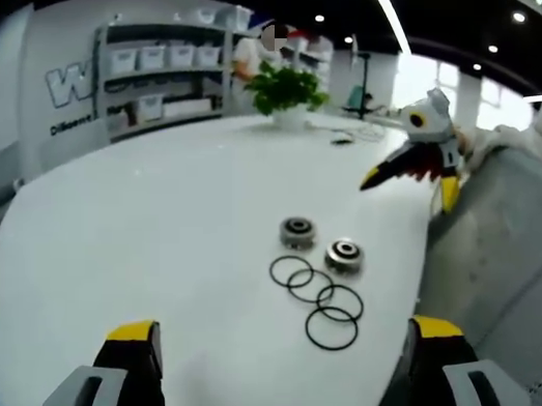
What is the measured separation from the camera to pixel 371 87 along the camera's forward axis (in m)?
4.325

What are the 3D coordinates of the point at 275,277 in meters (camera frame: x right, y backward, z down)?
(0.004, -0.203, 0.071)

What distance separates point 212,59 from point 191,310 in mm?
2516

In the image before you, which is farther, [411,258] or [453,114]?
[453,114]

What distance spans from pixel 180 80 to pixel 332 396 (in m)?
3.093

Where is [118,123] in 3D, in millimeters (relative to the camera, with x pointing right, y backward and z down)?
(-1588, -1789, -862)

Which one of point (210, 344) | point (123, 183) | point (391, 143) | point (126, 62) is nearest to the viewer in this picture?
point (210, 344)

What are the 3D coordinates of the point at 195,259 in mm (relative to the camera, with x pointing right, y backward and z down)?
(-81, -220, 59)

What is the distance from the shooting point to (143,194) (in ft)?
1.186

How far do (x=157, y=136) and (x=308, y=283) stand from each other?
0.994 metres

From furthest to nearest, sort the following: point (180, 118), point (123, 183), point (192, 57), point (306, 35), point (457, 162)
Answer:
1. point (306, 35)
2. point (180, 118)
3. point (192, 57)
4. point (123, 183)
5. point (457, 162)

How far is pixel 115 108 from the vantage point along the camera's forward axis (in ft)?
6.337

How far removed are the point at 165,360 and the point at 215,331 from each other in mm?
48

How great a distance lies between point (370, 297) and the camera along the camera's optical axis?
17.8cm

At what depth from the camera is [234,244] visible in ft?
0.803

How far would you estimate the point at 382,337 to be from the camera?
139 millimetres

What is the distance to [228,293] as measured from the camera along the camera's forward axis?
7.20 inches

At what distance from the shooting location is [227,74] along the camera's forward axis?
6.927 ft

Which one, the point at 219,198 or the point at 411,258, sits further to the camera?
the point at 219,198

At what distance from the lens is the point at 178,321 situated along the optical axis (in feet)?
0.497

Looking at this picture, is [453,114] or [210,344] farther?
[453,114]

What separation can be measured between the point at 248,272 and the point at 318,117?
1.522 metres

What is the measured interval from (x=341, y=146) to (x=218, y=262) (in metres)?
0.643
